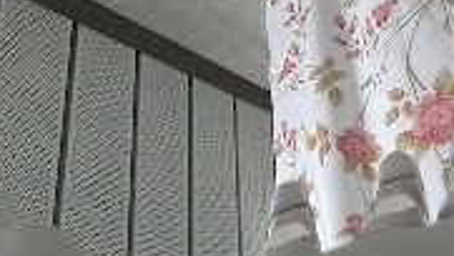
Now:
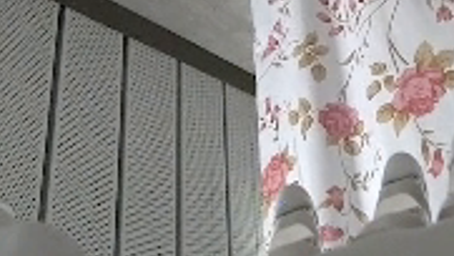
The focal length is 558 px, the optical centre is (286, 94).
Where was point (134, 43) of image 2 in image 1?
[146, 58]
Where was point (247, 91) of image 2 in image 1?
[258, 106]
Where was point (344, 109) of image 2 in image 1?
[362, 134]
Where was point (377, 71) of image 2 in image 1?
[396, 97]
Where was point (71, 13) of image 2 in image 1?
[85, 30]
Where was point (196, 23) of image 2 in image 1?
[209, 39]
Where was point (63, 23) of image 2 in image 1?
[77, 39]
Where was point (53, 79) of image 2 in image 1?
[67, 96]
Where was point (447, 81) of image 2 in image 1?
out of view
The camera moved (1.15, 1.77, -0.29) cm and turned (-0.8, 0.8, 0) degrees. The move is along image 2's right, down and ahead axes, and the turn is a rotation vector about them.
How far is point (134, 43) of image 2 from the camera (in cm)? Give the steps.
Match in image 1: (146, 58)
Lens distortion: small
Corrected for the turn = (146, 58) rotated by (0.8, -0.8, 0) degrees = (138, 50)
Parallax in y = 50 - 43 = 7 px, too small to triangulate
Estimated depth ≈ 154.0 cm
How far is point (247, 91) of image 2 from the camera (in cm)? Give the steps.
Match in image 1: (258, 106)
Lens distortion: small
Corrected for the turn = (258, 106) rotated by (0.8, -0.8, 0) degrees = (250, 98)
Parallax in y = 98 - 91 = 7 px, too small to triangulate
Estimated depth ≈ 183.4 cm
